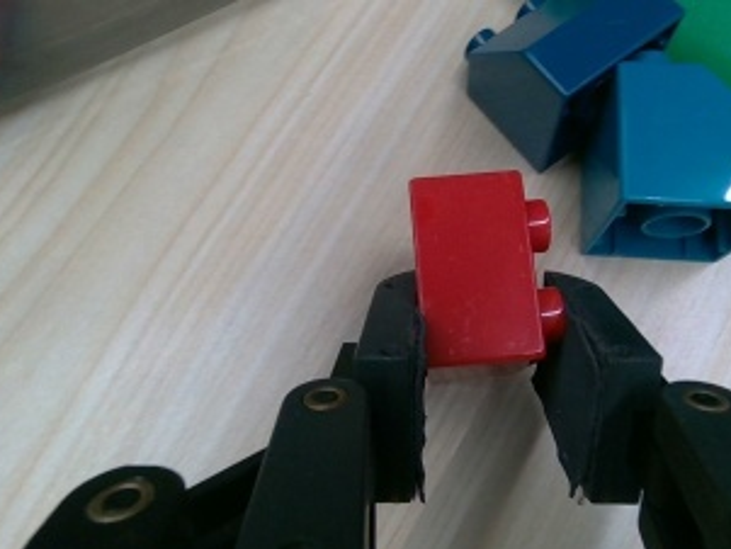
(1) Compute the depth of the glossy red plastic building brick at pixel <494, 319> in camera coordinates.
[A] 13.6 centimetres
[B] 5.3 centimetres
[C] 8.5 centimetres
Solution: C
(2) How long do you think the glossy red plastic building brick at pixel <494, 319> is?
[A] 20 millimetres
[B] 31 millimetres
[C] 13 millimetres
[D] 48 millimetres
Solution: B
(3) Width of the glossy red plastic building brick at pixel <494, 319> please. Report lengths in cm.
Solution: 1.9 centimetres
